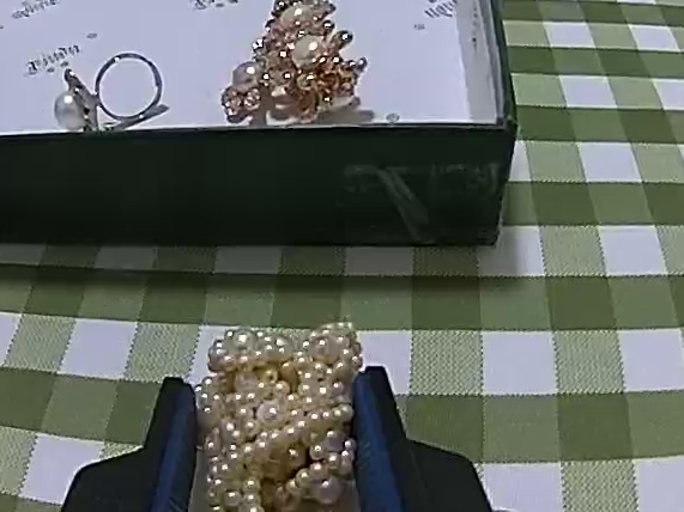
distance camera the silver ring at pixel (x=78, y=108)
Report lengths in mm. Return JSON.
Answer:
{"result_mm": 189}
